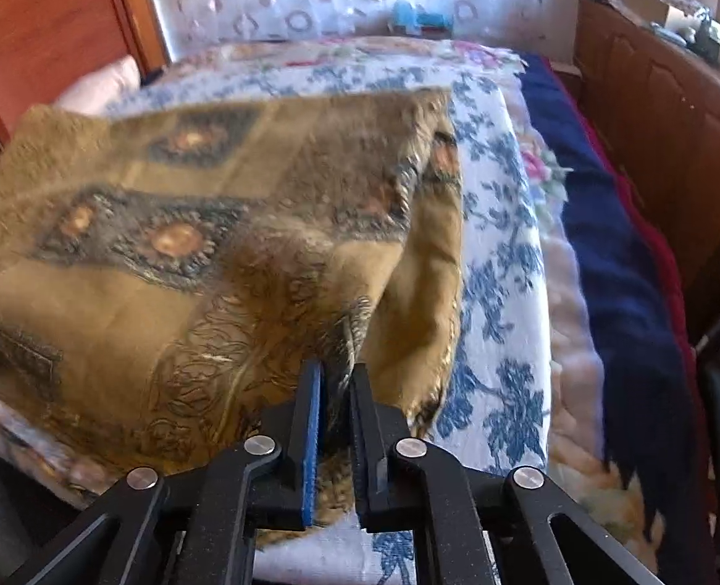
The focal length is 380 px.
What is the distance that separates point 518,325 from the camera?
0.181m

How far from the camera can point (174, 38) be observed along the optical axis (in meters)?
1.776

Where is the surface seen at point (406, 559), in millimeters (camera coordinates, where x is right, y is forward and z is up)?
(20, 122, -105)

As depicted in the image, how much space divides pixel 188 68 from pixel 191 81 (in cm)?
99.7

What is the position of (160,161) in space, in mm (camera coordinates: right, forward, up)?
(-171, 282, 112)

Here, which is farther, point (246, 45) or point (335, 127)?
point (246, 45)

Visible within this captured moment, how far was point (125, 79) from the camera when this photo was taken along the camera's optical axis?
441mm

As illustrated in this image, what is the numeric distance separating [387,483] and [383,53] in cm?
133.5

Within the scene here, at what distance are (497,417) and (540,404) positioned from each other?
0.072 feet

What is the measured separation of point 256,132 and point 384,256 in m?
0.190

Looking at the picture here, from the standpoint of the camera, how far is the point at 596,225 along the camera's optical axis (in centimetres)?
57.4

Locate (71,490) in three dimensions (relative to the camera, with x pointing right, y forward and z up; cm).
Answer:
(-13.7, 12.7, -10.0)

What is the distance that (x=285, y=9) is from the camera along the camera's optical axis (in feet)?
5.361

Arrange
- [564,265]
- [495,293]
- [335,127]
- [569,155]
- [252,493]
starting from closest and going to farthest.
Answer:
[252,493] < [495,293] < [335,127] < [564,265] < [569,155]

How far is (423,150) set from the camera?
0.786 feet

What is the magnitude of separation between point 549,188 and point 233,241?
2.099ft

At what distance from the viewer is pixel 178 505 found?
60 millimetres

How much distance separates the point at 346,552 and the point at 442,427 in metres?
0.066

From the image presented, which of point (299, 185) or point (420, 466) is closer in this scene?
point (420, 466)

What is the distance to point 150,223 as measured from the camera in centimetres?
22.8

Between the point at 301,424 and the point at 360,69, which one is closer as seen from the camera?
the point at 301,424

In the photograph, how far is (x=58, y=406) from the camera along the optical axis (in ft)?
0.474

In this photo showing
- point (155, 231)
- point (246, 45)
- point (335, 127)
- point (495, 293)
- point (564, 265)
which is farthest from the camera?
point (246, 45)
